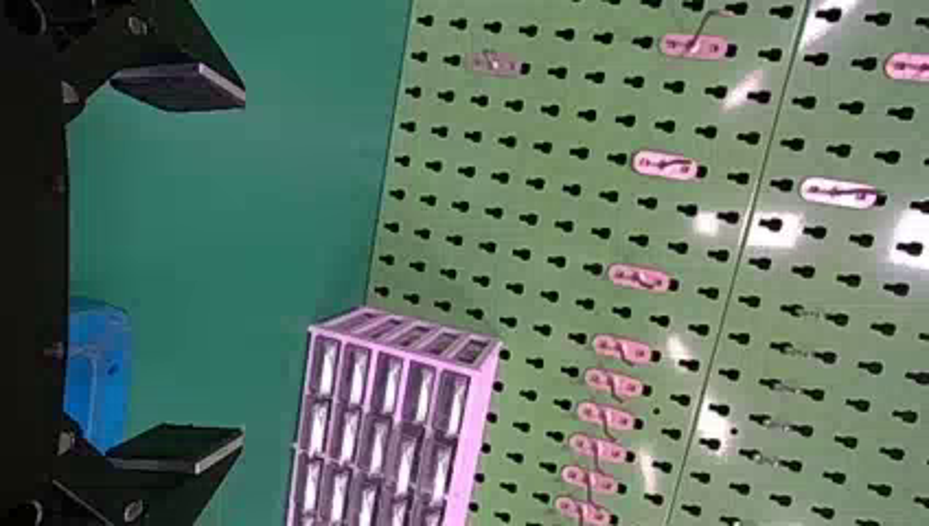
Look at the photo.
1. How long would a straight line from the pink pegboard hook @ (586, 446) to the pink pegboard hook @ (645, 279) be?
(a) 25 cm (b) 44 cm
(a) 25 cm
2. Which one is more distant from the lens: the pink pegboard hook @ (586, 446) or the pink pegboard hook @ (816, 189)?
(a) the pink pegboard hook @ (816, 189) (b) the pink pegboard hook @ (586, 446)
(b) the pink pegboard hook @ (586, 446)
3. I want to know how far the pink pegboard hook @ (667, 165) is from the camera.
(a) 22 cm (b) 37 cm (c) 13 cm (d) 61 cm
(d) 61 cm
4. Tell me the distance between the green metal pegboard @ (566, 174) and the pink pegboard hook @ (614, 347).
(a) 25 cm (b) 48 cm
(a) 25 cm
